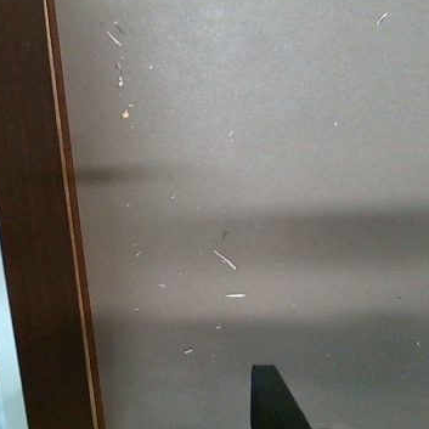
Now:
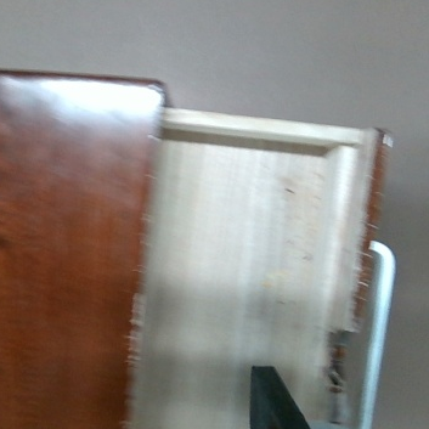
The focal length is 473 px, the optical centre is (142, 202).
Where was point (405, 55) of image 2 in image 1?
out of view
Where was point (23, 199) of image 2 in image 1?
out of view
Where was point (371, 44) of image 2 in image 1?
out of view
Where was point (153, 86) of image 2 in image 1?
out of view
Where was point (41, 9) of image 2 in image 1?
out of view
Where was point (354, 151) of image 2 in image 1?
out of view
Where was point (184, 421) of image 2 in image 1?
out of view
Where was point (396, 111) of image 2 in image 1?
out of view
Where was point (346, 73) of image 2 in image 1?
out of view
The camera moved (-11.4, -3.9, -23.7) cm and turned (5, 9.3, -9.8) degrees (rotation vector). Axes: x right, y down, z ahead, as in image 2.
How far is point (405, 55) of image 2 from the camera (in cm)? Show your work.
Match in image 1: out of view, so can't triangulate
Estimated depth ≈ 48.0 cm
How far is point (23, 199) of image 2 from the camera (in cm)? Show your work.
Match in image 1: out of view, so can't triangulate
Estimated depth ≈ 31.8 cm
